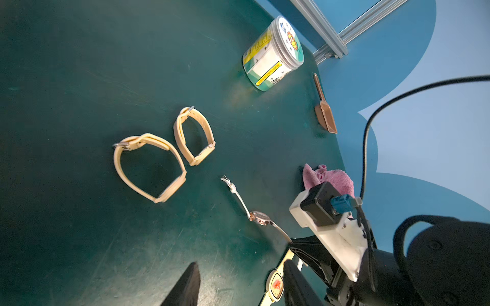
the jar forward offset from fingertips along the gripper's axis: 27.2 cm
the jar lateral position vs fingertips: right by 5.2 cm
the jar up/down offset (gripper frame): up by 11.8 cm
